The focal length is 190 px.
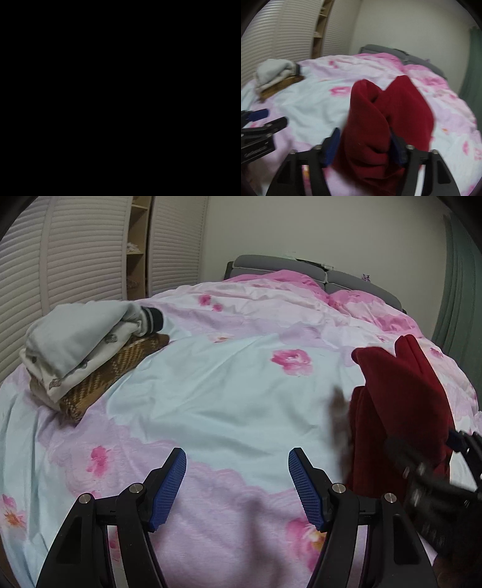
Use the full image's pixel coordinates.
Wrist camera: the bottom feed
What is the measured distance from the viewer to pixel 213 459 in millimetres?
180

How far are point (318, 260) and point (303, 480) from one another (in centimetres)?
218.8

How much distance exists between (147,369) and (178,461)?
0.228 meters

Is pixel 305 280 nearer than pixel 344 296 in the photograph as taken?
No

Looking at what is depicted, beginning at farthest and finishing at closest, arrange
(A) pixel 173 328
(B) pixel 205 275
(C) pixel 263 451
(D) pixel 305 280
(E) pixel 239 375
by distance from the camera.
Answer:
(B) pixel 205 275
(D) pixel 305 280
(A) pixel 173 328
(E) pixel 239 375
(C) pixel 263 451

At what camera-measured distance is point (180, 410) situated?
0.225 m

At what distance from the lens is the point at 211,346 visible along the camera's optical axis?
0.332m

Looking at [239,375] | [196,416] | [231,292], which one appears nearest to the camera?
[196,416]

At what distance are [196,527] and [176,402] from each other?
0.155 metres

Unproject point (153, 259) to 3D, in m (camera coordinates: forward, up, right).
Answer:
(1.166, 1.094, -0.701)

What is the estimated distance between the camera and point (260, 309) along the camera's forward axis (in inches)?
19.87

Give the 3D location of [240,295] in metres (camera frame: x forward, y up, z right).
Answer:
(0.587, 0.326, -0.001)

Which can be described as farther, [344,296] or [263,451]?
[344,296]

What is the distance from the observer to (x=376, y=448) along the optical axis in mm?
159

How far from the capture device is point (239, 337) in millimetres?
392

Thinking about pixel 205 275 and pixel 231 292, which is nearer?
pixel 231 292

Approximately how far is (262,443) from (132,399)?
184mm

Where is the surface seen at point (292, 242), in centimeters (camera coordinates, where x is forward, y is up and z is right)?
(150.5, 159.1, 55.3)

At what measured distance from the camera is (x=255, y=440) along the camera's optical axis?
202 mm

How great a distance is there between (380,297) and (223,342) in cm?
191.8

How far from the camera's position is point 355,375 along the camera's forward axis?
303 mm

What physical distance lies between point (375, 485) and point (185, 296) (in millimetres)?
649

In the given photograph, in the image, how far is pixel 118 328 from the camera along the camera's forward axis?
234 millimetres
